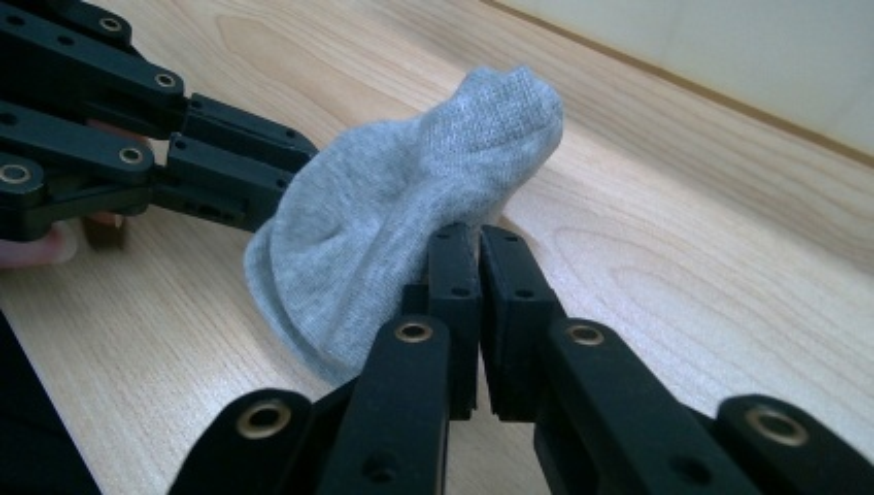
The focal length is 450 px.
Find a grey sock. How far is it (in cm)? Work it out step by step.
Location: (402, 221)
Opposite edges: (275, 331), (510, 71)
Size in the image = √((510 - 275)² + (331 - 71)²) = 350 px
True size ≈ 7.7 cm
Distance from the camera = focal length × true size / size in the image = 450 × 7.7 / 350 = 9.9 cm
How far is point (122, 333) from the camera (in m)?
0.138
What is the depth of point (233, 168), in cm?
12.4
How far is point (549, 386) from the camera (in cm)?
7.1
